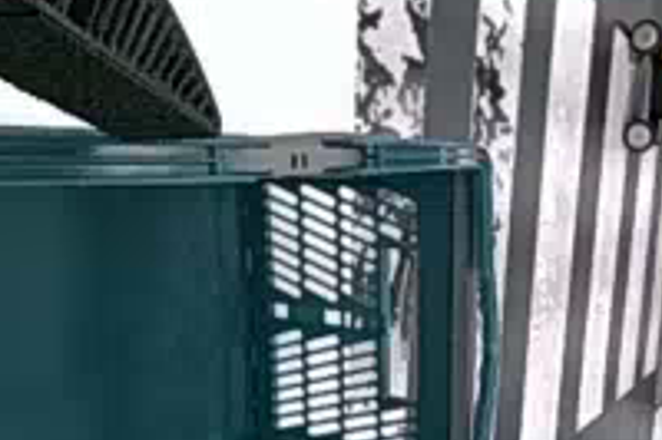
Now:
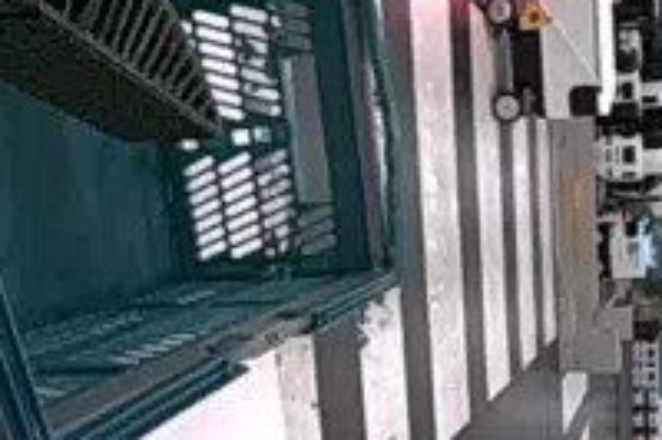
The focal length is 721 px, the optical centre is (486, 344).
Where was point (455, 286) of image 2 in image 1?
[559, 314]
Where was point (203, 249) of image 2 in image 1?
[281, 419]
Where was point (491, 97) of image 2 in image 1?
[624, 124]
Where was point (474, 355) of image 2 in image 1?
[569, 383]
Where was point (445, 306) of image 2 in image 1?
[546, 333]
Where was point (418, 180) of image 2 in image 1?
[537, 207]
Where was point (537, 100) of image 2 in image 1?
out of view
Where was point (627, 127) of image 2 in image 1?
out of view
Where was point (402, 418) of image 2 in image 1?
out of view
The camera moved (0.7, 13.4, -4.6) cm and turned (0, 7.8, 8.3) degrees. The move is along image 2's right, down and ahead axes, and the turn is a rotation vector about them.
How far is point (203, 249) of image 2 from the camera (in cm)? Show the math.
Match in image 1: (281, 419)
Lens distortion: small
With the camera's turn undone = (281, 419) rotated by (0, -7.8, -8.3) degrees = (184, 460)
Parallax in y = 460 − 249 = 211 px
Pixels from centre = 460 − 344 = 116 px
Depth = (focal length × move down − pixels from centre × move ahead) ÷ parallax = (721 × 13.4 − 116 × (-4.6)) ÷ 211 = (9661.4 − (-533.6)) ÷ 211 = 10195 ÷ 211 = 48.3 cm
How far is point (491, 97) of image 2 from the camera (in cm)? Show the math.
Match in image 1: (624, 124)
Lens distortion: small
With the camera's turn undone = (624, 124) rotated by (0, -7.8, -8.3) degrees = (492, 117)
Parallax in y = 117 − 97 = 20 px
Pixels from centre = 117 − 344 = -227 px
Depth = (focal length × move down − pixels from centre × move ahead) ÷ parallax = (721 × 13.4 − (-227) × (-4.6)) ÷ 20 = (9661.4 − 1044.2) ÷ 20 = 8617.2 ÷ 20 = 430.9 cm
